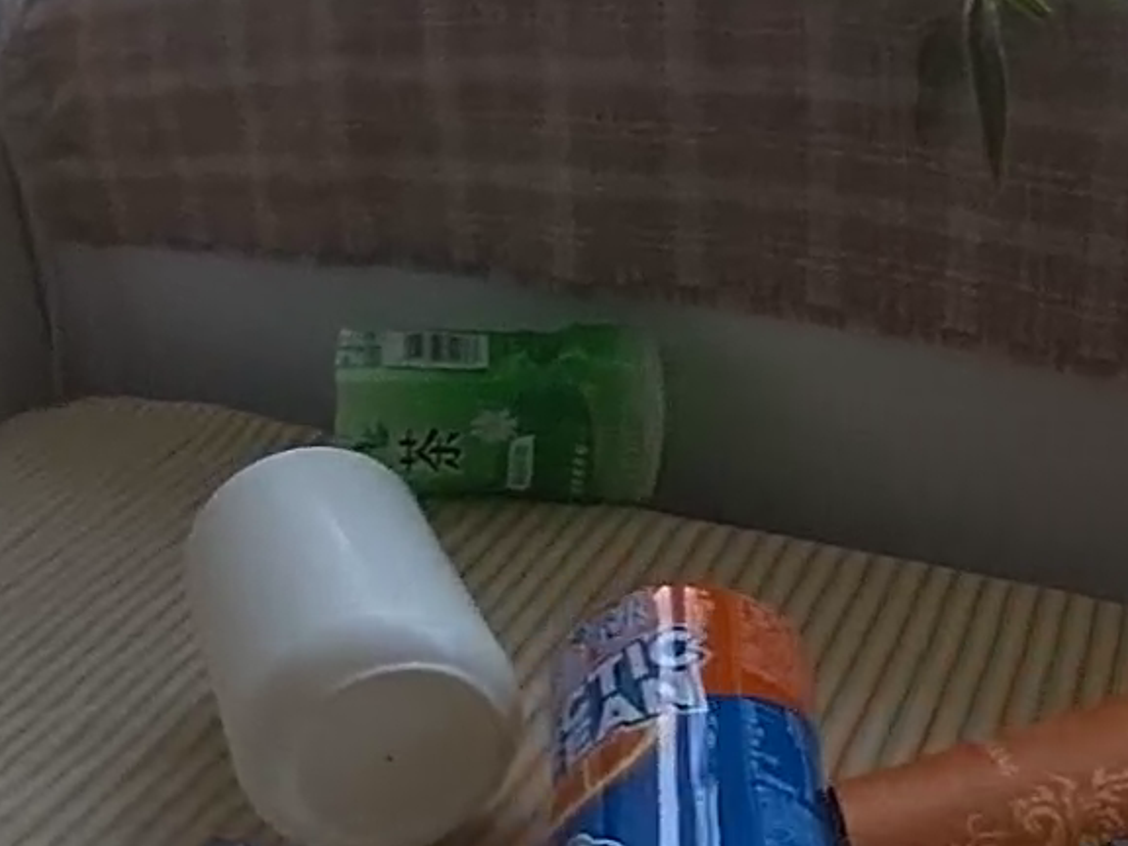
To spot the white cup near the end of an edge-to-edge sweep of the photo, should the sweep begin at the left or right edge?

right

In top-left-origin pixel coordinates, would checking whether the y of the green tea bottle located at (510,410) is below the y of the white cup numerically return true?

yes

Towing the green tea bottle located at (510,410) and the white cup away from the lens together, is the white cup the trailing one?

yes

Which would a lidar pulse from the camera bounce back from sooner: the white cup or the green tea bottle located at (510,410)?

the white cup

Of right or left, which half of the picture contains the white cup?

left

